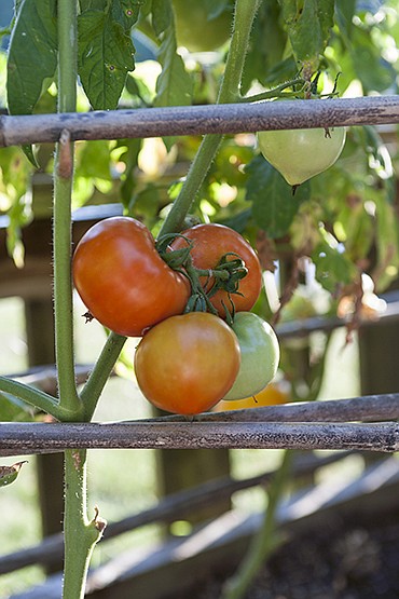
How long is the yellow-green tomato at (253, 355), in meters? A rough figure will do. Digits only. 0.05
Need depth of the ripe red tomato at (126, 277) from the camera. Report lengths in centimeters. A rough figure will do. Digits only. 80
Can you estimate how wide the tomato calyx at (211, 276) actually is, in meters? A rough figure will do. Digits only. 0.05
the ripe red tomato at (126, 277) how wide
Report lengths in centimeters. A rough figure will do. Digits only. 7
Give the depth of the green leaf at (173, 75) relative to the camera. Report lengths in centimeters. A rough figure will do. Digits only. 104
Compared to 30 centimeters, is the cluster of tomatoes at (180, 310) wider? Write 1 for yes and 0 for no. 0
